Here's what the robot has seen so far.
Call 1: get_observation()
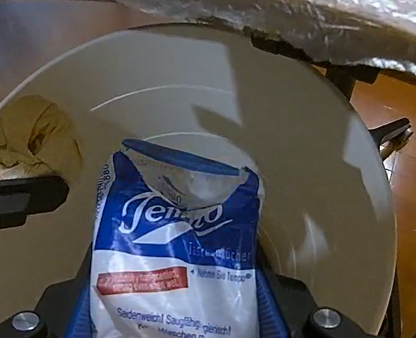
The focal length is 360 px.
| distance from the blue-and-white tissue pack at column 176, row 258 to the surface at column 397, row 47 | 8.0 cm |
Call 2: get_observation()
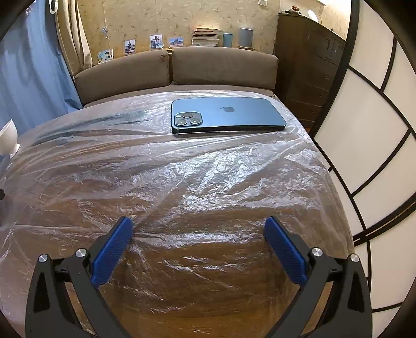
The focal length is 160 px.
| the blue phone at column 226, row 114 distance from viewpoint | 17.7 cm |
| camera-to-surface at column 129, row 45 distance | 103.4 cm |
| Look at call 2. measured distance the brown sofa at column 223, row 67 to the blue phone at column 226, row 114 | 126.9 cm |
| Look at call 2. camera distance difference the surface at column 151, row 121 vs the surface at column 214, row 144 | 2.6 cm |
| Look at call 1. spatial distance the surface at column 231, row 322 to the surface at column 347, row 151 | 12.2 cm |
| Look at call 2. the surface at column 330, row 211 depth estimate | 11.1 cm |
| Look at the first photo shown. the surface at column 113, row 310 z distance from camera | 9.0 cm |
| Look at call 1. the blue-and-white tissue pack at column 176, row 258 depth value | 9.8 cm |
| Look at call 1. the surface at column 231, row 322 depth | 9.1 cm |
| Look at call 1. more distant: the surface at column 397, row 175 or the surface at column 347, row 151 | The surface at column 397, row 175 |
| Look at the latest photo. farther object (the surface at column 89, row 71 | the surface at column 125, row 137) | The surface at column 89, row 71 |
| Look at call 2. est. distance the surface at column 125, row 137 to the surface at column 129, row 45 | 159.3 cm |
